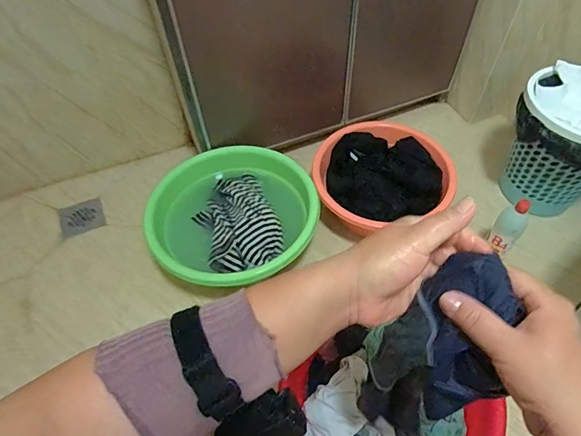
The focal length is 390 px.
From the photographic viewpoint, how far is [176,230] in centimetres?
91.0

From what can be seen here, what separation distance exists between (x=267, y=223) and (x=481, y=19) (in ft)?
2.513

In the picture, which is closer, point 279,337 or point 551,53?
point 279,337

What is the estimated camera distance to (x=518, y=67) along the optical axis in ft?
3.331

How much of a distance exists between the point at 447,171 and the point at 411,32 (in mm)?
368

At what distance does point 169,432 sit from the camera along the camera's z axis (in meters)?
0.265

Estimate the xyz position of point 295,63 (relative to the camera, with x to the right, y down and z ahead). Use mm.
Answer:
(18, -365, 928)

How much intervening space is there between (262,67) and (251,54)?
41 millimetres

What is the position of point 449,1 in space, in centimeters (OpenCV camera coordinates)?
(39.6, -53.8, 92.3)

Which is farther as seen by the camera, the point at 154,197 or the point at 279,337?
the point at 154,197

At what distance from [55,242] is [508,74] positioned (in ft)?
4.089

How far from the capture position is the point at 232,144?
0.994m

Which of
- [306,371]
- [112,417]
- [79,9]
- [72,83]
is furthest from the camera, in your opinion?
[72,83]

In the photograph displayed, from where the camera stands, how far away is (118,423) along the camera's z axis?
0.842 ft

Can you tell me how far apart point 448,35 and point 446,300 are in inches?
37.26

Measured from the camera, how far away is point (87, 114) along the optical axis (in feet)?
3.557

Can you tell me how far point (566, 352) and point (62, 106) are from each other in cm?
114.5

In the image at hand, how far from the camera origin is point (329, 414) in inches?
24.73

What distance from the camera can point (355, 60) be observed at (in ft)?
3.122

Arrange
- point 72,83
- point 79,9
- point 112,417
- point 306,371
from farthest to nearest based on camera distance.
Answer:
point 72,83
point 79,9
point 306,371
point 112,417

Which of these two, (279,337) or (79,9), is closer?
(279,337)

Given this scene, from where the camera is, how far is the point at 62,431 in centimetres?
24.4

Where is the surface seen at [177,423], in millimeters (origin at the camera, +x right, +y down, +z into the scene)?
(-71, 134, 267)
